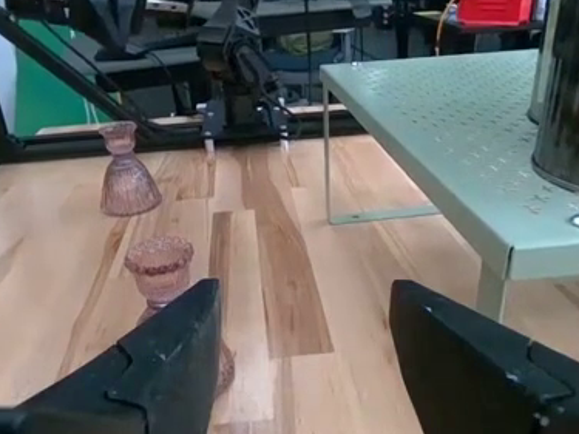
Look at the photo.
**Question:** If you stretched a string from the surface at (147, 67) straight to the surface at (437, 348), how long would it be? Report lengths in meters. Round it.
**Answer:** 1.09

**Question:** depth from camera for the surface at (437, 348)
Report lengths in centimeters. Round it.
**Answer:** 9

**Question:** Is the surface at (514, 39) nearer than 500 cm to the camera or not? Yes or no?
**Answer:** Yes.

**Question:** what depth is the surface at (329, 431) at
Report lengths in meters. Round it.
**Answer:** 0.28

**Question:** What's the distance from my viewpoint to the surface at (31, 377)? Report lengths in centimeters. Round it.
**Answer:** 32

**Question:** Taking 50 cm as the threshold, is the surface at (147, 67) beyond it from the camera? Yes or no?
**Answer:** Yes.

